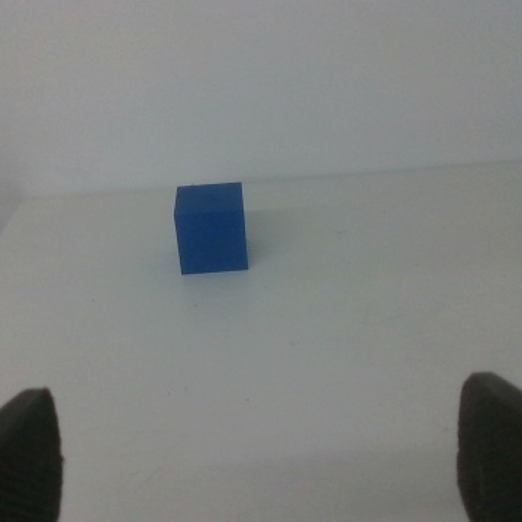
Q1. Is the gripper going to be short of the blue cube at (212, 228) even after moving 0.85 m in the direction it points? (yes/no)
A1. No.

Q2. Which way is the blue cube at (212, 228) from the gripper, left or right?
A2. Left.

